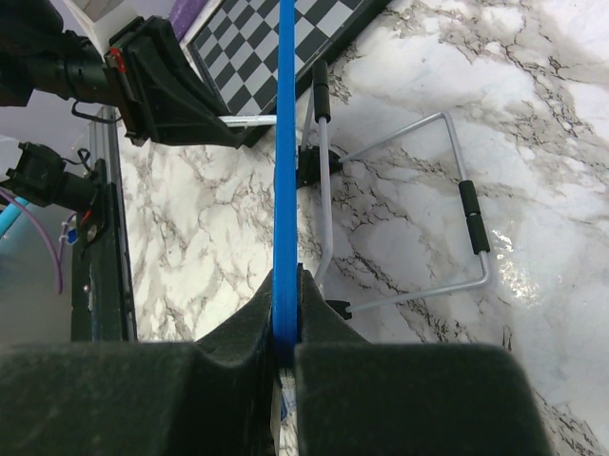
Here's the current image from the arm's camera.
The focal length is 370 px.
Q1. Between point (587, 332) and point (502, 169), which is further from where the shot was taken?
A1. point (502, 169)

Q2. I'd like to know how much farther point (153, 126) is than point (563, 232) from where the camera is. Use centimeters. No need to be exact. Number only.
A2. 13

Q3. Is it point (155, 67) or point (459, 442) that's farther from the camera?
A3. point (155, 67)

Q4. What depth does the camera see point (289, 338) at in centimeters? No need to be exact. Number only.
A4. 8

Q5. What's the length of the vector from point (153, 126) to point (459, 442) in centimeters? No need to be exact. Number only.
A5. 38

